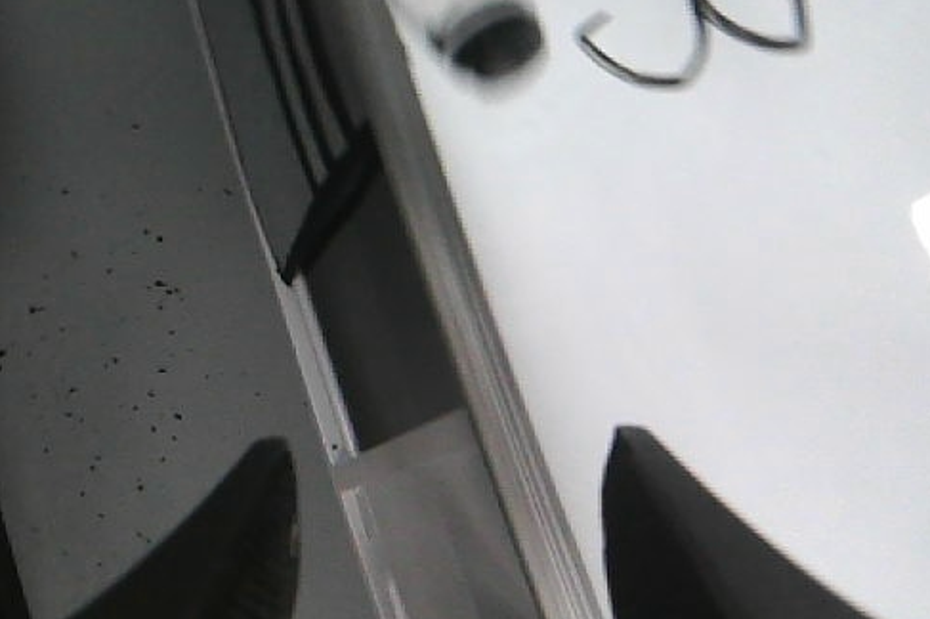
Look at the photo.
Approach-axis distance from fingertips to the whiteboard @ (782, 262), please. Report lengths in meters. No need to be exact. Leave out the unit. 0.14
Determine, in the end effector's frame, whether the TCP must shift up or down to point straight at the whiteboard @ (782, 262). down
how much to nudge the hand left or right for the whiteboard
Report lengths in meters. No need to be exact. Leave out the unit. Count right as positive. 0.09
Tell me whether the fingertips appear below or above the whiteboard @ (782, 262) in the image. below
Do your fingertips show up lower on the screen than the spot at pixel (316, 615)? no
